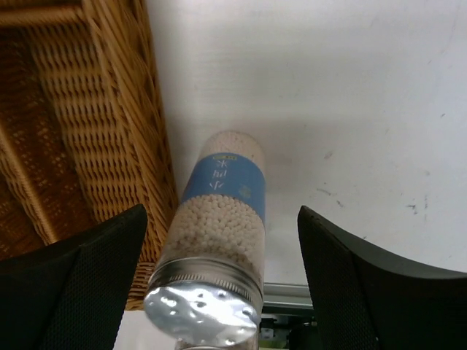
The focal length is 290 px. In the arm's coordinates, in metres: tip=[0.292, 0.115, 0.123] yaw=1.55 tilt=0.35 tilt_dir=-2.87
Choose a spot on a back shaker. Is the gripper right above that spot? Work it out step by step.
Back shaker: pixel (223, 219)
Where the gripper would land: (231, 168)
Offset right in the picture ≈ 0.000 m
Offset up in the picture ≈ -0.007 m
Picture right, in the arm's axes = (cos(yaw), sin(yaw)) = (cos(1.55), sin(1.55)) = (0.021, 1.000)
Picture up, in the arm's axes = (-sin(yaw), cos(yaw)) = (-1.000, 0.021)
Move = offset right * picture right + offset up * picture up = 0.000 * (0.021, 1.000) + (-0.007) * (-1.000, 0.021) = (0.007, 0.000) m
Goal = tip + move = (0.292, 0.115) + (0.007, 0.000) = (0.299, 0.115) m
Distance to move = sqrt(0.007^2 + 0.000^2) = 0.007 m
Lined up (within 0.02 m)? 0.007 < 0.02, so yes
